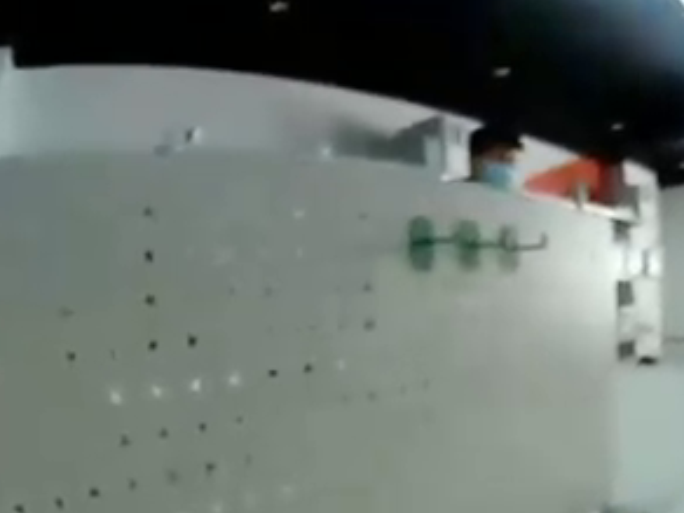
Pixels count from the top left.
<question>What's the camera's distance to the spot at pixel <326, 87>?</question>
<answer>315cm.</answer>
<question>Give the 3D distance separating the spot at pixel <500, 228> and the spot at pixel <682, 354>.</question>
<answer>192cm.</answer>
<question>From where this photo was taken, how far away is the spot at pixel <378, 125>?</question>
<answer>329cm.</answer>
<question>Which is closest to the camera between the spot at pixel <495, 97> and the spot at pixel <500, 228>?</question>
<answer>The spot at pixel <500, 228>.</answer>
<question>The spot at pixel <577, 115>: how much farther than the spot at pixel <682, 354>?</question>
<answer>211cm.</answer>
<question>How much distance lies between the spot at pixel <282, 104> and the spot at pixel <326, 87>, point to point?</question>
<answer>34cm.</answer>
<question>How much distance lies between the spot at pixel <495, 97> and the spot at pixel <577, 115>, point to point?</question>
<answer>85cm.</answer>
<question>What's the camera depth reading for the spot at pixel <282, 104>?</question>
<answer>299cm.</answer>
